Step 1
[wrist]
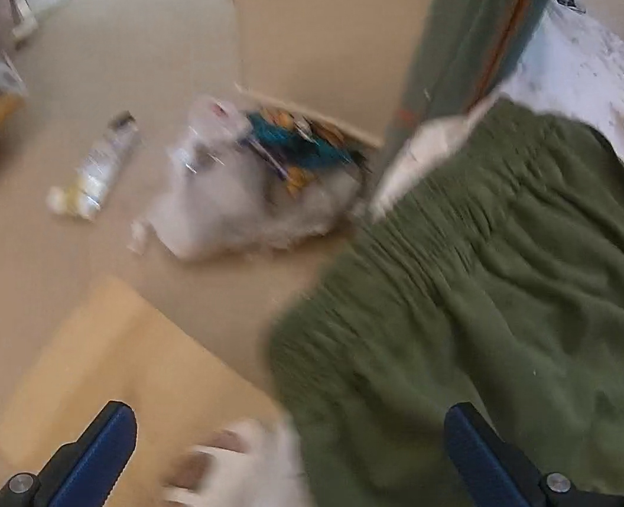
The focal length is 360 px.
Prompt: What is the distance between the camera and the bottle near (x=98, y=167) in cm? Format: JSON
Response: {"result_cm": 71.4}

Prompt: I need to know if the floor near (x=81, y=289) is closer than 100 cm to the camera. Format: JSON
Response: {"result": true}

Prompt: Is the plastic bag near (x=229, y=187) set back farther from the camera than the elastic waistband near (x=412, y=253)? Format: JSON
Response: {"result": true}

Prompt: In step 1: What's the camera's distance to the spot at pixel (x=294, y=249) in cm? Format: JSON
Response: {"result_cm": 69.1}

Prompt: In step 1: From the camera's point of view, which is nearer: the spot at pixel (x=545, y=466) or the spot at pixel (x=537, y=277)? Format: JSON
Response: {"result": "spot at pixel (x=545, y=466)"}

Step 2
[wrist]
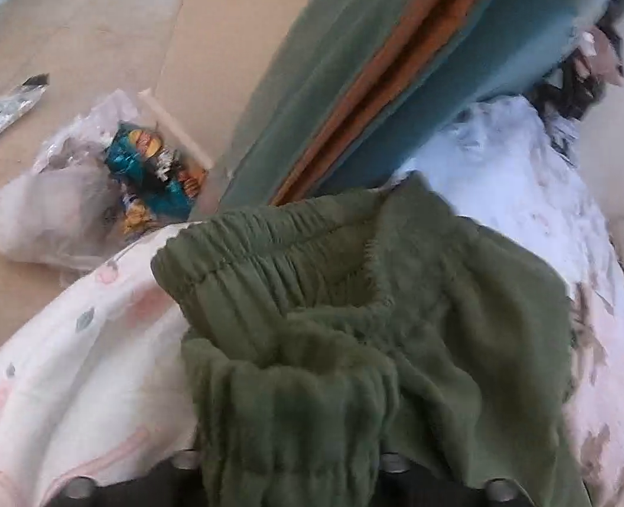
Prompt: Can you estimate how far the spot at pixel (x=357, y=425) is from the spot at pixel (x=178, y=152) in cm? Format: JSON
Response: {"result_cm": 51.5}

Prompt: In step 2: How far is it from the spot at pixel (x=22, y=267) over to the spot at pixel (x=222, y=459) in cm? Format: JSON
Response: {"result_cm": 59.7}

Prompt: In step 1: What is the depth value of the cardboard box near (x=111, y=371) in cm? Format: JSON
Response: {"result_cm": 43.6}

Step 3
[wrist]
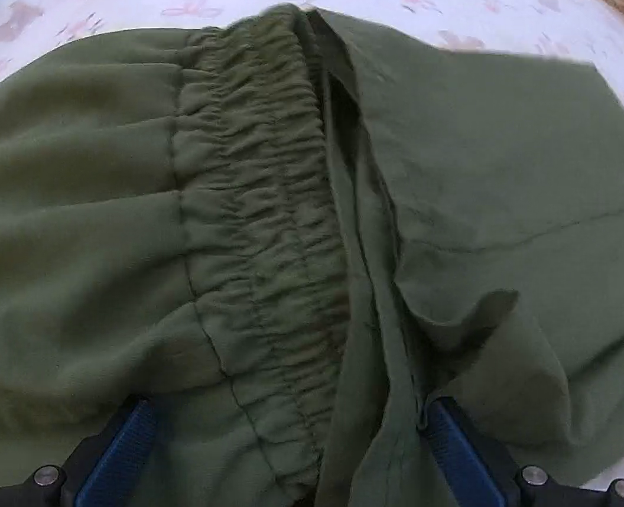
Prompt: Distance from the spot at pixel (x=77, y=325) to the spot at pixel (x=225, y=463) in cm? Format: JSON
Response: {"result_cm": 5.9}

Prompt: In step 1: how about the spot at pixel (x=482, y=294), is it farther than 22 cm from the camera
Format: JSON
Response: {"result": false}

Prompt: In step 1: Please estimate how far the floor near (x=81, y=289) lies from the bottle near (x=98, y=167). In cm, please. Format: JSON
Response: {"result_cm": 28.8}

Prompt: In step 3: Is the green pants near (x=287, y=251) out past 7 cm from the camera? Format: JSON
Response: {"result": true}

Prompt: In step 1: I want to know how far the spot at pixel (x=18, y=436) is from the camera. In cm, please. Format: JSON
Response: {"result_cm": 37.0}

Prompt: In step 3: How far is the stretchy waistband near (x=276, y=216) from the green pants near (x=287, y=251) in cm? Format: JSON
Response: {"result_cm": 1.2}

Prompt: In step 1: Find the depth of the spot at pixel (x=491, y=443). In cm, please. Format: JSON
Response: {"result_cm": 7.7}

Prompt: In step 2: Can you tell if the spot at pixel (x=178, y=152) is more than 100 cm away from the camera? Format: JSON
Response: {"result": false}

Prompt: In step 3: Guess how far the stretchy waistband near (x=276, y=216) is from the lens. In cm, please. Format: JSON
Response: {"result_cm": 10.9}

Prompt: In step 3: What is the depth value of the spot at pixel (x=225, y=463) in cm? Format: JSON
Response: {"result_cm": 8.9}

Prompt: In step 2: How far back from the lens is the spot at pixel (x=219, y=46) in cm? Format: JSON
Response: {"result_cm": 44.1}

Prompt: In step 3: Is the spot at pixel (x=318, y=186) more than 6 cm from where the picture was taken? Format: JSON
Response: {"result": true}

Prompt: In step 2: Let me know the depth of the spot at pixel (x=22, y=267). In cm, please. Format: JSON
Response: {"result_cm": 45.9}

